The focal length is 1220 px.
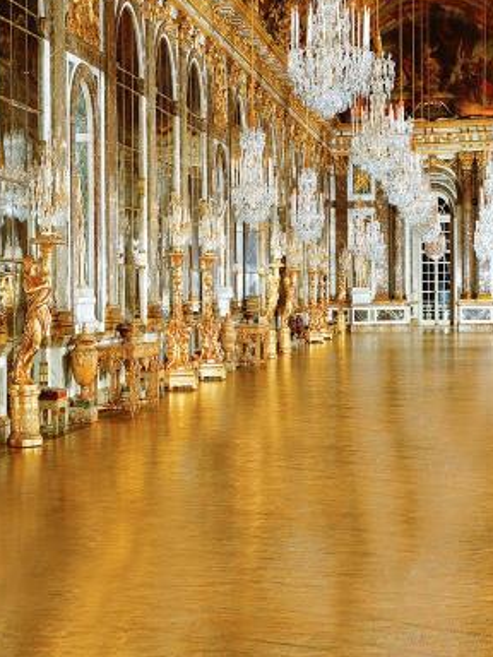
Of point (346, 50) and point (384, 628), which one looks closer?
point (384, 628)

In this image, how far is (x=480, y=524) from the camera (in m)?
7.60

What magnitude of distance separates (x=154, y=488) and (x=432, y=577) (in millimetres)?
3307

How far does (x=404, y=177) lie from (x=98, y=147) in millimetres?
9739

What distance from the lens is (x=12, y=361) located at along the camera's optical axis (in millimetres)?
12764

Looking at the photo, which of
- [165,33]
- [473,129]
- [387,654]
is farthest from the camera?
[473,129]

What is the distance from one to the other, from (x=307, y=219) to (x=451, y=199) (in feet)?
70.7

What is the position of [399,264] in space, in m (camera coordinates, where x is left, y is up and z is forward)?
(-5.65, 2.37, 44.86)

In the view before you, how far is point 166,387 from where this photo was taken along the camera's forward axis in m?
18.4

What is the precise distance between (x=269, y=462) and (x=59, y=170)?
520 cm

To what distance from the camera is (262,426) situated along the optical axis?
12982 mm

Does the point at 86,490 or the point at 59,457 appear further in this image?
the point at 59,457

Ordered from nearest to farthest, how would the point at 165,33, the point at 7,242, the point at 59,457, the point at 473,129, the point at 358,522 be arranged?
the point at 358,522 < the point at 59,457 < the point at 7,242 < the point at 165,33 < the point at 473,129

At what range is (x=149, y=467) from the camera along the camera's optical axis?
10229mm

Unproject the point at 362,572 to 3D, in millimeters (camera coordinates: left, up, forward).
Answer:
(-604, -1268, 6406)

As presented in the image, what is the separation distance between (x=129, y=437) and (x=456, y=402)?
480 centimetres

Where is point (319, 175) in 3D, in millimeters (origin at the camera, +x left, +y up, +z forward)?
(-2394, 5040, 39975)

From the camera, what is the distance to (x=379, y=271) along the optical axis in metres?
44.7

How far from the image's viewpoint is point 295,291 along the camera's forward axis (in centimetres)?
3064

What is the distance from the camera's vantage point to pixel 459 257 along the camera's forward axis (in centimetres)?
4428

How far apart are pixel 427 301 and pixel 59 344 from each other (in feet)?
109

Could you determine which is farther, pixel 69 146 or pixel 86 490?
pixel 69 146

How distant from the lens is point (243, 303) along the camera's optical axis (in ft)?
88.8
